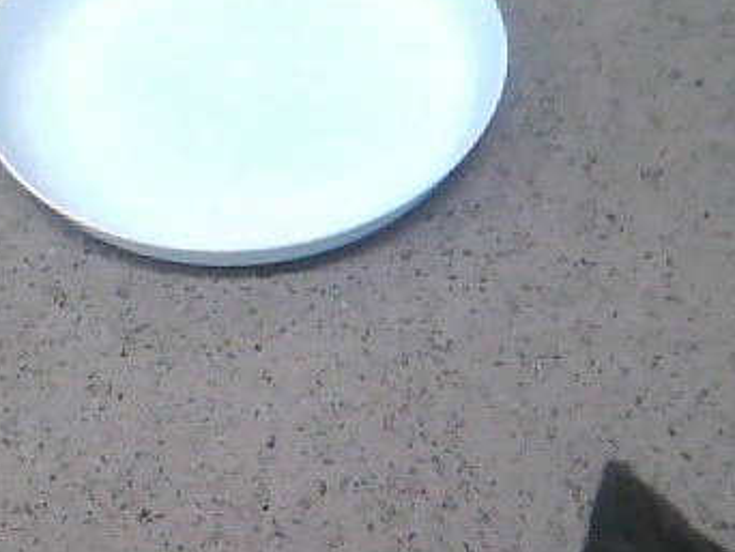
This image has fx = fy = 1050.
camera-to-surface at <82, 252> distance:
338 mm
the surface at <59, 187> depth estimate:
340 mm
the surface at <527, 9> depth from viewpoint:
414 mm
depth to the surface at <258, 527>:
283 mm
